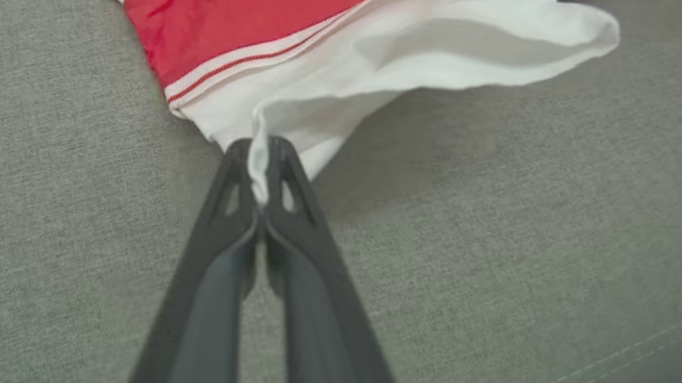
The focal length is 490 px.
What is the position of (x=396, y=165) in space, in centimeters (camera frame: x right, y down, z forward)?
(2.3, -1.2, 21.7)

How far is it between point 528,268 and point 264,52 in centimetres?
14.1

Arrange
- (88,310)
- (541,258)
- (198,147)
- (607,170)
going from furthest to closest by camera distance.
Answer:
1. (607,170)
2. (541,258)
3. (198,147)
4. (88,310)

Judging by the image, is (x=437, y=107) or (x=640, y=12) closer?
(x=437, y=107)

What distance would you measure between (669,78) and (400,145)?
6.06 inches

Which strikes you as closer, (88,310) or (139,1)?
(88,310)

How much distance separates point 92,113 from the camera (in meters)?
0.189

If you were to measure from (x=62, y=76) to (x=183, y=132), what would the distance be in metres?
0.062

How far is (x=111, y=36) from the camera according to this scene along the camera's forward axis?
0.668 ft

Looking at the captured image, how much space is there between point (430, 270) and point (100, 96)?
156mm

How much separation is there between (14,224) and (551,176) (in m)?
0.227

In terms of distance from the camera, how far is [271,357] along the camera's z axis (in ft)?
0.603

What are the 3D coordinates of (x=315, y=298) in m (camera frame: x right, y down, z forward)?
(-0.004, 0.015, 0.072)

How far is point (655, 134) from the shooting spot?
0.845 ft

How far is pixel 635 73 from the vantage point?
0.874 ft

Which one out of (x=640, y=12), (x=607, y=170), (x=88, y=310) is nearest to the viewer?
(x=88, y=310)

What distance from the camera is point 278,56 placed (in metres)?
0.190

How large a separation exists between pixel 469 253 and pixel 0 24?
235 millimetres

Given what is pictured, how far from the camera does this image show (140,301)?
174 mm

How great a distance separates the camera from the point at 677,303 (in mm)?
241

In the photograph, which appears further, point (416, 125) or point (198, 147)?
point (416, 125)

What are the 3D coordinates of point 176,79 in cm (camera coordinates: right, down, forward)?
(-7.1, -4.8, 19.6)

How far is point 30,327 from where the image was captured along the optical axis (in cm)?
16.1
